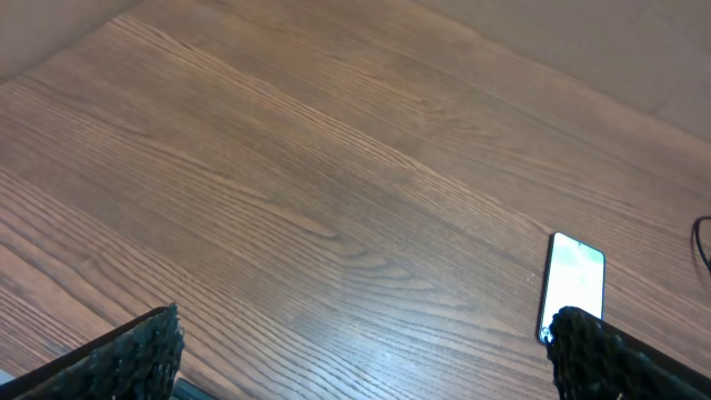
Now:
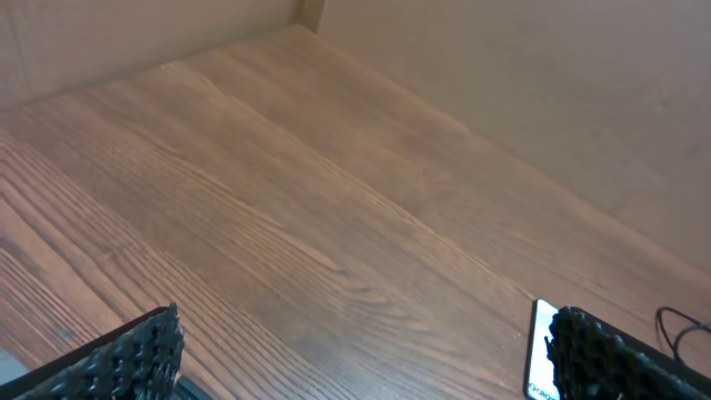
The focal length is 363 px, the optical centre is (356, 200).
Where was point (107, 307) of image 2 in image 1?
[97, 316]
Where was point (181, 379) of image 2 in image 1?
[179, 381]
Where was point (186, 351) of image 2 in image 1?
[184, 350]
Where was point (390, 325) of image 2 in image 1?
[391, 287]
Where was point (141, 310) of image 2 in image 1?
[132, 314]
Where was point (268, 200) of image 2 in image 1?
[247, 169]
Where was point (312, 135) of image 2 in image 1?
[290, 78]
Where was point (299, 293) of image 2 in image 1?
[291, 269]
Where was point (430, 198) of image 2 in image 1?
[431, 132]
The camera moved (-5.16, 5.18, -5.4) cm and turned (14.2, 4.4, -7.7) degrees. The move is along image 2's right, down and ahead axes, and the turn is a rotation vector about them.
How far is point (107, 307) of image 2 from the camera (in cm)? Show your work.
Match in image 1: (97, 316)
Lens distortion: small
Corrected for the turn = (97, 316) rotated by (-14.2, -4.4, 7.7) degrees = (-4, 391)
Parallax in x = -4 − 107 = -111 px
Pixels from centre = -4 − 356 = -360 px
Depth = (focal length × move right − pixels from centre × move ahead) ÷ parallax = (363 × (-5.16) − (-360) × (-5.4)) ÷ (-111) = (-1873.08 − 1944) ÷ (-111) = -3817.08 ÷ (-111) = 34.4 cm
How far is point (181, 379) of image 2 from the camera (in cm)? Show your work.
Match in image 1: (179, 381)
Lens distortion: small
Corrected for the turn = (179, 381) rotated by (-14.2, -4.4, 7.7) degrees = (72, 490)
Parallax in y = 490 − 379 = 111 px
Pixels from centre = 490 − 200 = 290 px
Depth = (focal length × move down − pixels from centre × move ahead) ÷ parallax = (363 × 5.18 − 290 × (-5.4)) ÷ 111 = (1880.34 − (-1566)) ÷ 111 = 3446.34 ÷ 111 = 31.0 cm
